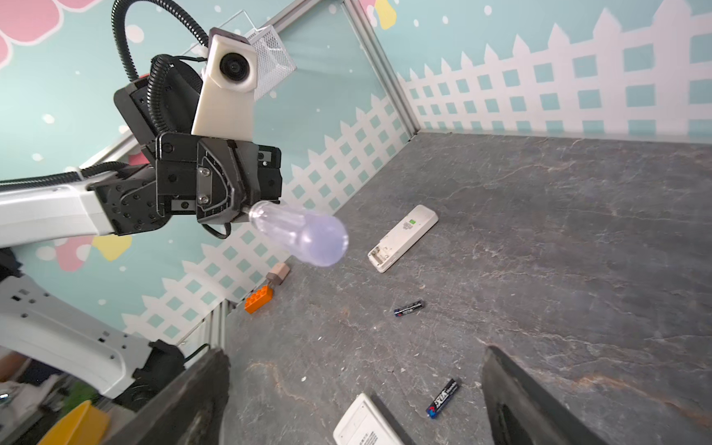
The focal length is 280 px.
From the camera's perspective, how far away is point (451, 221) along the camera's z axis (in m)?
0.474

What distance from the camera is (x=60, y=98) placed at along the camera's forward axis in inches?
21.05

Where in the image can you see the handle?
[304,238]

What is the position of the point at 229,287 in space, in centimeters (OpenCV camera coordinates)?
(-35.3, 16.7, 77.8)

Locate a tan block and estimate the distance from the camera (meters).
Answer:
[278, 274], 0.657 meters

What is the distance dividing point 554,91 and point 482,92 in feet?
0.481

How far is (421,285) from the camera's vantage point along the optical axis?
0.420 metres

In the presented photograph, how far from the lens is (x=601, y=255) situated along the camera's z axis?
0.305 m

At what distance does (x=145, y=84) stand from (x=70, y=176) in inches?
5.20

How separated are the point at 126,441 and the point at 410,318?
36.3cm

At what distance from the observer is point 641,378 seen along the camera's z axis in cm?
23.1

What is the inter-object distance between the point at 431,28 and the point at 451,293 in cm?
51.4

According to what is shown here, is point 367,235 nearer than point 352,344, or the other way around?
point 352,344

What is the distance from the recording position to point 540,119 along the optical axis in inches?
20.15

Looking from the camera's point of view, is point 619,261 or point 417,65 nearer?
point 619,261

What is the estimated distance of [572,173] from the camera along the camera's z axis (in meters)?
0.397

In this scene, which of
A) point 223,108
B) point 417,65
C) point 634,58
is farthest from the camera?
point 417,65

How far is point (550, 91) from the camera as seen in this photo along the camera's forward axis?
464 mm

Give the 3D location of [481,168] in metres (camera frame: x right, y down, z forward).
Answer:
(0.237, -0.098, 0.522)
